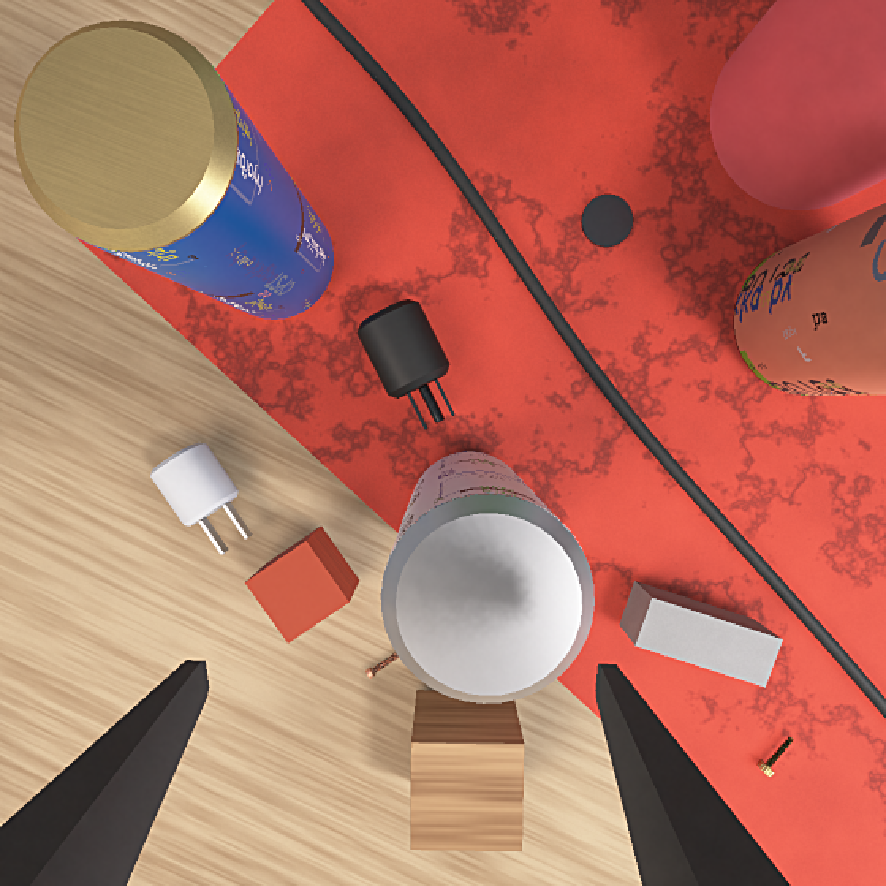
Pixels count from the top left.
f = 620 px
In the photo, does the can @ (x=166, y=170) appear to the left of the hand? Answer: yes
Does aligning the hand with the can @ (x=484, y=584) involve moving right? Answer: yes
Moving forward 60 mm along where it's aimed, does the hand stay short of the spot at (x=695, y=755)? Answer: yes
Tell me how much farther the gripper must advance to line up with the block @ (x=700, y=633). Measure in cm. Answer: It's 12.0 cm.
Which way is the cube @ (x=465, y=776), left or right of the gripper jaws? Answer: The cube @ (x=465, y=776)? right.
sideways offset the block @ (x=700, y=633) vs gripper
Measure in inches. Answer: I'd say 4.5 in to the right.
